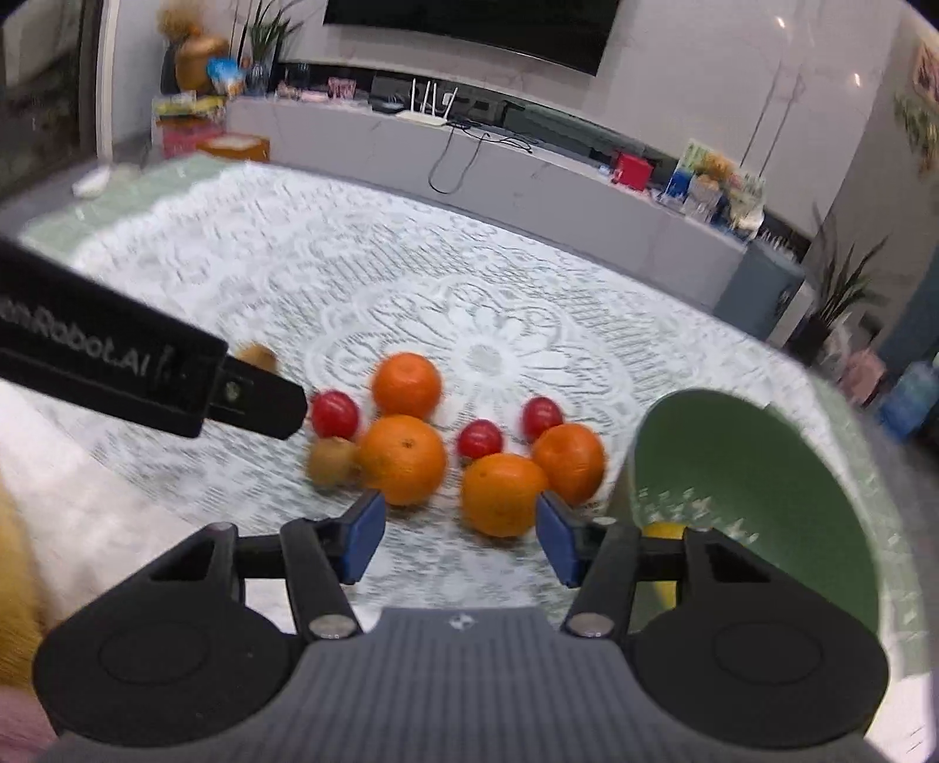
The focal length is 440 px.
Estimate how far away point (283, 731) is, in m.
0.034
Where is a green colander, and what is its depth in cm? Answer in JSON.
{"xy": [712, 459], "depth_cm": 25.6}
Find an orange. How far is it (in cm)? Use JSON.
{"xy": [500, 488], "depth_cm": 21.2}
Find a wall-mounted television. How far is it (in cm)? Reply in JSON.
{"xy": [568, 33], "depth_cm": 122.8}
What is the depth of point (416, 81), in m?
1.564
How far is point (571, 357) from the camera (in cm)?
37.1
